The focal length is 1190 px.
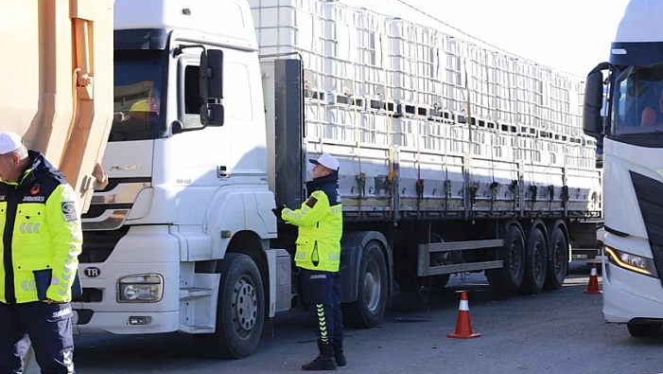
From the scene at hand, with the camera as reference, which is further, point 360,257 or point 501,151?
point 501,151

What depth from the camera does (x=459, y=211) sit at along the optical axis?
53.9 feet

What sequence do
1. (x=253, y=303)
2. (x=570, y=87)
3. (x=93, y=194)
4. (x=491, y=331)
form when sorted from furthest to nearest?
(x=570, y=87), (x=491, y=331), (x=253, y=303), (x=93, y=194)

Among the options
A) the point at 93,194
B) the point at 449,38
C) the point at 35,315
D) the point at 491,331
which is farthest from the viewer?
the point at 449,38

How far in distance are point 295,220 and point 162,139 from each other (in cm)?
135

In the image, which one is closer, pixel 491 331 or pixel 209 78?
pixel 209 78

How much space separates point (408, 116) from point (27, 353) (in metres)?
7.35

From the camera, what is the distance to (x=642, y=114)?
11964mm

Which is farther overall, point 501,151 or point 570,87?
point 570,87

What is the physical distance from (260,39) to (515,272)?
8.18 m

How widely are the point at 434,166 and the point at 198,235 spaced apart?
5.54 m

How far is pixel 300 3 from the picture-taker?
12.7 metres

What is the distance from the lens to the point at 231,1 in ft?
37.9

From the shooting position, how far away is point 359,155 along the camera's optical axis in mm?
13484

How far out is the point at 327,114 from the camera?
12916mm

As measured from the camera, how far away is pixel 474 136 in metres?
17.1

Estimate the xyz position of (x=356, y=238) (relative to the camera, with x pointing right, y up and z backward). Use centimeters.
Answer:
(28, -59, -1366)

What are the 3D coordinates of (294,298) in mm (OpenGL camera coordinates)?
(-398, -1206, -12878)

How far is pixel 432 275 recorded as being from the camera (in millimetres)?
16180

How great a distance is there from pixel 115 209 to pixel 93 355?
8.15 feet

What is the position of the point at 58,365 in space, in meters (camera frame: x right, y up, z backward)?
(-1.66, -1.08, -7.28)

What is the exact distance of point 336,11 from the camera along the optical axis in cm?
1332

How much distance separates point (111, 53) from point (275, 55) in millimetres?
3500
